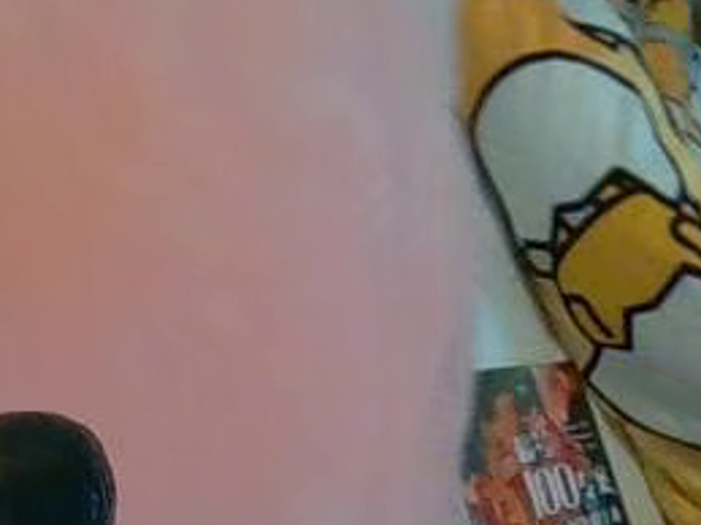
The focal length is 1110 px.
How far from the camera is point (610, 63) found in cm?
62.4

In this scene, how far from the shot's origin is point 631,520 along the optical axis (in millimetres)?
596

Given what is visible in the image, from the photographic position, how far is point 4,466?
0.085m

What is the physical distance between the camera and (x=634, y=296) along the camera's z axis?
603mm

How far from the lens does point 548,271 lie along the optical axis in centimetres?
61.8

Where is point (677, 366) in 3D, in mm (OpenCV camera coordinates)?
(182, 59, 610)

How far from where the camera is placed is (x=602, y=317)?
0.614 metres

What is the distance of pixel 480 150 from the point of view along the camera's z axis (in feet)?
2.042

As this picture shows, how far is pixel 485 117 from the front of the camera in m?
0.614

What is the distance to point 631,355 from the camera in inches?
24.29
